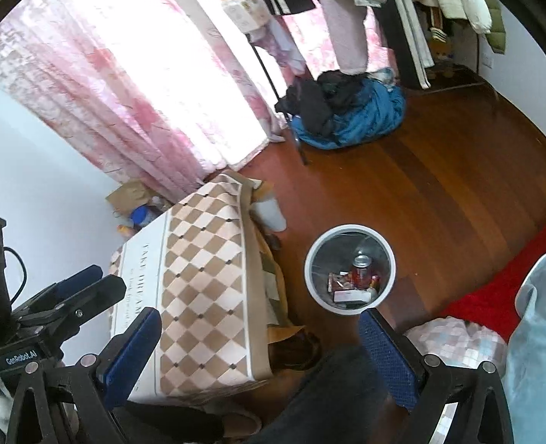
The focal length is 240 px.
<question>If I'm looking through this camera, how far away is the can at (361, 269)? Roughly is fine.</question>
<answer>about 27 in</answer>
<question>If I'm looking through this camera, how far away is the surface at (378, 167)? Roughly is fine.</question>
<answer>about 40 in</answer>
<question>If I'm looking through this camera, how far away is the curtains at (139, 89)? Roughly is fine.</question>
<answer>about 32 in</answer>
<question>If I'm looking through this camera, how far away is the dark trouser leg at (319, 410)? Roughly is fine.</question>
<answer>about 11 in</answer>
<question>If I'm looking through this camera, how far away is the surface at (140, 254)? Roughly is fine.</question>
<answer>about 27 in</answer>
<question>If I'm looking through this camera, how far away is the surface at (342, 120)? Roughly is fine.</question>
<answer>about 38 in</answer>
<question>Do you think the surface at (328, 151) or the surface at (133, 136) is closer to the camera?</question>
<answer>the surface at (133, 136)</answer>
<question>depth of the surface at (149, 123)
Roughly is fine.</question>
<answer>about 38 in</answer>
